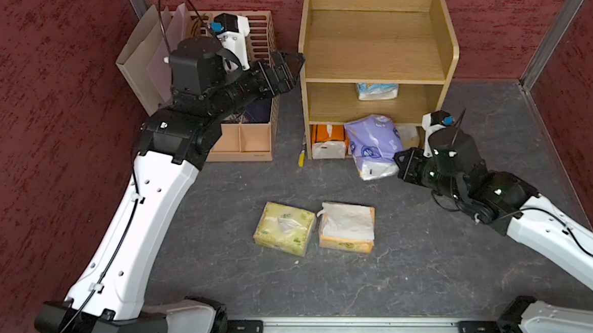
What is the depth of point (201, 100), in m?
0.488
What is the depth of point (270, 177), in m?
1.006
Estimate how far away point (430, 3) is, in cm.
92.9
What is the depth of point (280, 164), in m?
1.031
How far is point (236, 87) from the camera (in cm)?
55.8
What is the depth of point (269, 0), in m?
1.039
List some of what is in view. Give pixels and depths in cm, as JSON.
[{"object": "yellow green tissue box", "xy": [277, 224], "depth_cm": 85.6}, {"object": "dark blue book", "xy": [262, 114], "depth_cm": 104.1}]
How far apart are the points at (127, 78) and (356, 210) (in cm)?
62.6
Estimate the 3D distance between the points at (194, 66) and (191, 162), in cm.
12.1
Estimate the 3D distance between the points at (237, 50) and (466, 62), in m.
0.854
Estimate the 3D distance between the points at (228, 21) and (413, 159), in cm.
39.8
